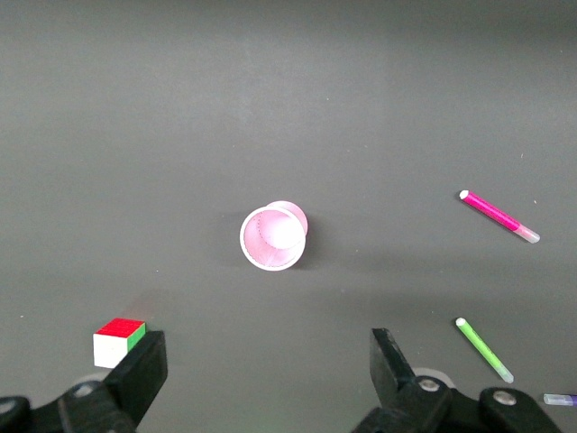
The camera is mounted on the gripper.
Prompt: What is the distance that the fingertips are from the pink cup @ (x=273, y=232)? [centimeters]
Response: 40.5 cm, roughly.

